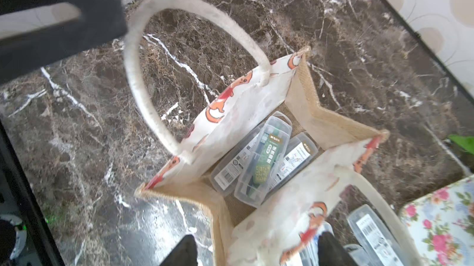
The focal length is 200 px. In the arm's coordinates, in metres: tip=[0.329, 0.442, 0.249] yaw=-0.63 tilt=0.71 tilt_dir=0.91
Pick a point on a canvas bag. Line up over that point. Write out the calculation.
Canvas bag: at (327, 121)
Where the gripper would land: (253, 206)
Error right in the image ≈ 0.082 m
Error up in the image ≈ 0.093 m
Image right, in the arm's axes = (cos(yaw), sin(yaw)) = (cos(-0.63), sin(-0.63)) = (0.808, -0.589)
Image up, in the arm's axes = (-sin(yaw), cos(yaw)) = (0.589, 0.808)
Move = error right × image right + error up × image up = 0.082 × (0.808, -0.589) + 0.093 × (0.589, 0.808) = (0.121, 0.027) m
New position = tip + move = (0.329, 0.442) + (0.121, 0.027) = (0.450, 0.469) m
Length of the move = √(0.121² + 0.027²) = 0.124 m
Lined up before the move (within 0.02 m)? 0.124 ≥ 0.02, so no
